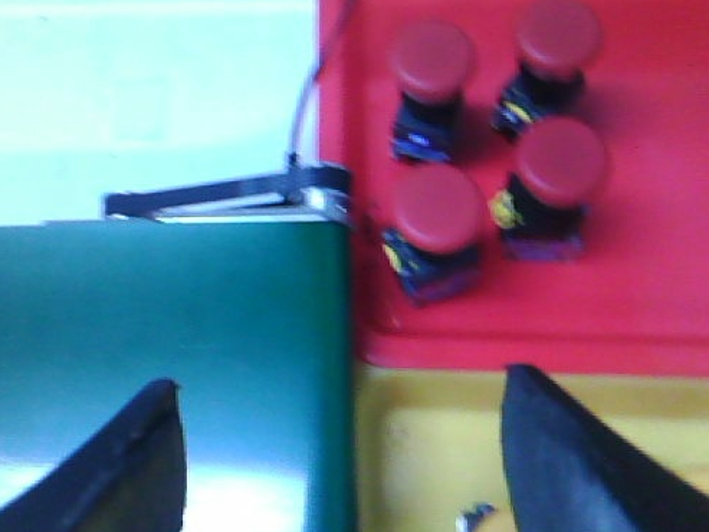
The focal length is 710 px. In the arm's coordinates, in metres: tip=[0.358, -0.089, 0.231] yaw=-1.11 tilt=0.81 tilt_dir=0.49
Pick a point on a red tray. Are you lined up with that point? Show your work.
Red tray: at (682, 286)
Spot straight below the gripper: (369, 521)
Error right in the picture ~ 0.154 m
Error up in the picture ~ 0.101 m
Picture right, in the arm's axes = (cos(yaw), sin(yaw)) = (cos(-1.11), sin(-1.11)) = (0.445, -0.896)
Picture up, in the arm's axes = (-sin(yaw), cos(yaw)) = (0.896, 0.445)
Move = error right * picture right + error up * picture up = 0.154 * (0.445, -0.896) + 0.101 * (0.896, 0.445) = (0.159, -0.093) m
Target = tip + move = (0.358, -0.089) + (0.159, -0.093) = (0.517, -0.182) m
Distance to move = sqrt(0.159**2 + (-0.093)**2) = 0.184 m
Lined up (within 0.02 m)? 0.184 >= 0.02, so no
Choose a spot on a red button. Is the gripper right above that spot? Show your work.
Red button: at (436, 206)
Spot straight below the gripper: (369, 521)
Error right in the picture ~ 0.032 m
Error up in the picture ~ 0.109 m
Picture right, in the arm's axes = (cos(yaw), sin(yaw)) = (cos(-1.11), sin(-1.11)) = (0.445, -0.896)
Picture up, in the arm's axes = (-sin(yaw), cos(yaw)) = (0.896, 0.445)
Move = error right * picture right + error up * picture up = 0.032 * (0.445, -0.896) + 0.109 * (0.896, 0.445) = (0.112, 0.020) m
Target = tip + move = (0.358, -0.089) + (0.112, 0.020) = (0.470, -0.069) m
Distance to move = sqrt(0.112**2 + 0.020**2) = 0.114 m
Lined up (within 0.02 m)? 0.114 >= 0.02, so no
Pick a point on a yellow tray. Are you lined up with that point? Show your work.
Yellow tray: at (430, 459)
Spot straight below the gripper: (369, 521)
Error right in the picture ~ 0.028 m
Error up in the picture ~ 0.025 m
Picture right, in the arm's axes = (cos(yaw), sin(yaw)) = (cos(-1.11), sin(-1.11)) = (0.445, -0.896)
Picture up, in the arm's axes = (-sin(yaw), cos(yaw)) = (0.896, 0.445)
Move = error right * picture right + error up * picture up = 0.028 * (0.445, -0.896) + 0.025 * (0.896, 0.445) = (0.035, -0.014) m
Target = tip + move = (0.358, -0.089) + (0.035, -0.014) = (0.393, -0.103) m
Distance to move = sqrt(0.035**2 + (-0.014)**2) = 0.038 m
Lined up (within 0.02 m)? 0.038 >= 0.02, so no
